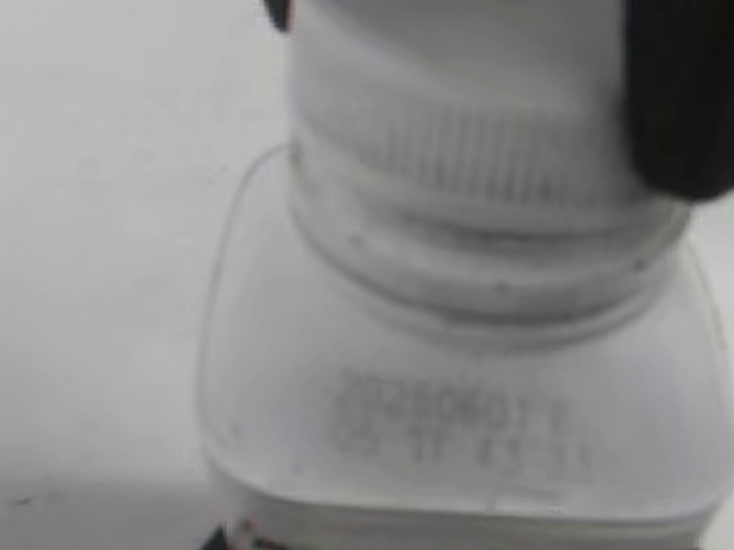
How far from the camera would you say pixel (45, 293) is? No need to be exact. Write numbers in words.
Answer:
twenty-two centimetres
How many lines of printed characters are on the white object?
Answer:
There are two lines of printed characters.
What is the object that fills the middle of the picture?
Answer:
It is a white bottle with a ridged cap.
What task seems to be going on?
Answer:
Gripping a bottle by its cap
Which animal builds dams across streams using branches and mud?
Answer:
Beavers build dams across streams using branches and mud.
